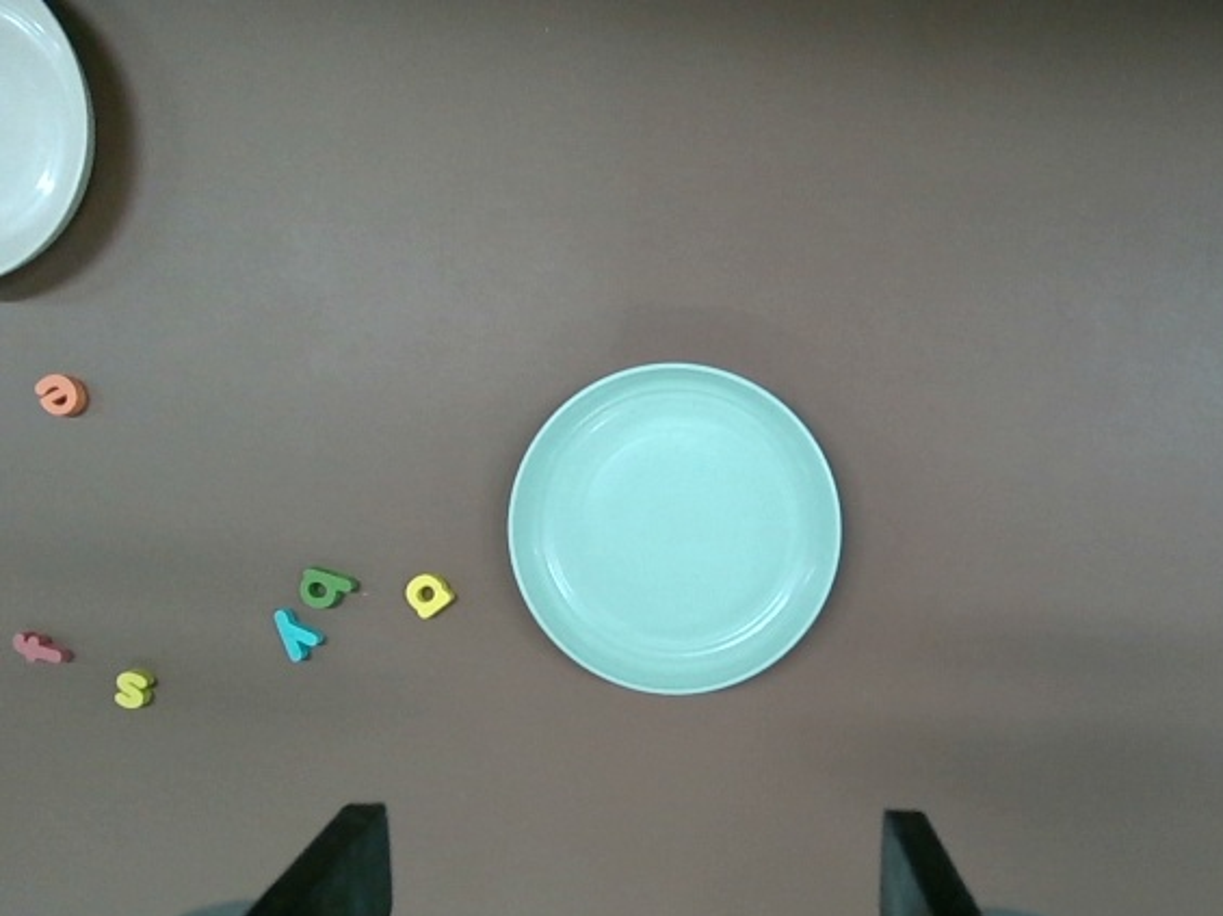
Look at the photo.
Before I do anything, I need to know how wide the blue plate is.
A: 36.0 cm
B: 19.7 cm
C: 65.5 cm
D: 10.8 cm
B: 19.7 cm
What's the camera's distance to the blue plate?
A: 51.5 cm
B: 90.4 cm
A: 51.5 cm
